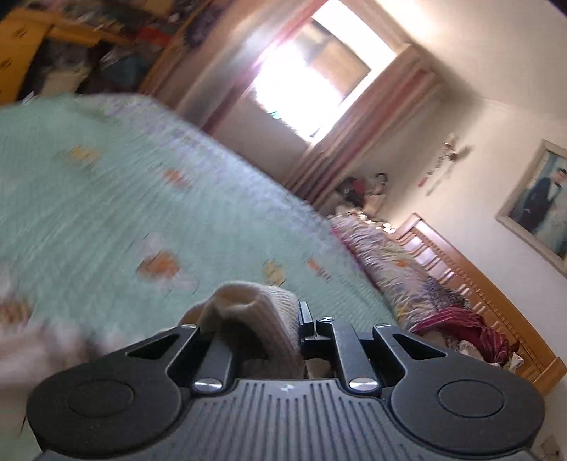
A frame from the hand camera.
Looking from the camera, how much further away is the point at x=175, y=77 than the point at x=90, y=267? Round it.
144 centimeters.
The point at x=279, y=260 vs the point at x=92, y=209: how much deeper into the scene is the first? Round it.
41 centimeters.
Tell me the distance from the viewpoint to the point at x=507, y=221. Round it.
138 centimeters.
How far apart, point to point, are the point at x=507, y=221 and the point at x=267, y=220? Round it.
165 centimeters.
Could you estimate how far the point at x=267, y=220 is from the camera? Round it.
99 centimeters.
